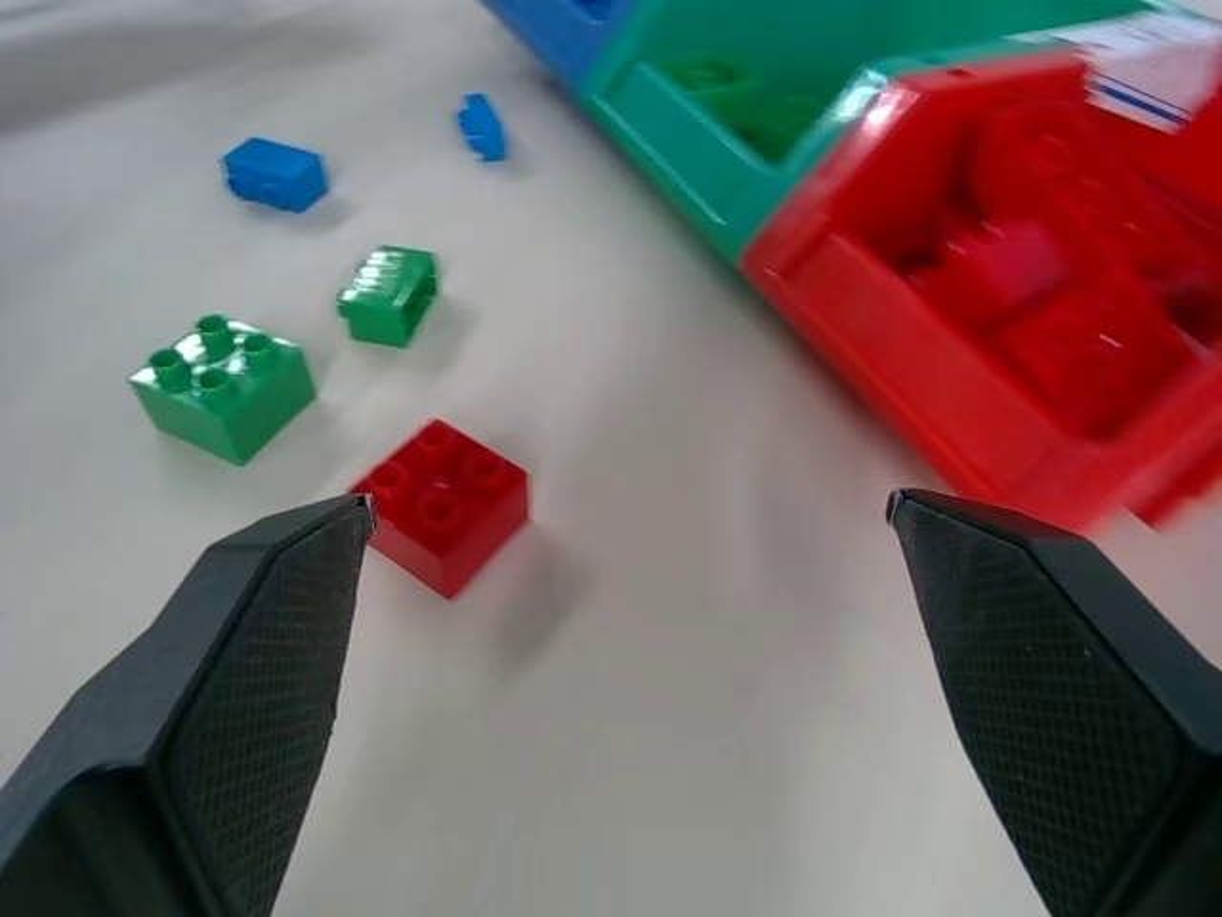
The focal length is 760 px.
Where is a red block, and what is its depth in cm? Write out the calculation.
Position in the image: (443, 503)
Opposite edges: (389, 557), (492, 449)
Apparent span = √((492 - 389)² + (557 - 449)²) = 149 px
Real span ≈ 3.5 cm
Depth = focal length · real span / apparent span = 760 · 3.5 / 149 = 17.9 cm
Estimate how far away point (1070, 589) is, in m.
0.069
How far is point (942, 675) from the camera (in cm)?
9.1
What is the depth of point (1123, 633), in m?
0.064
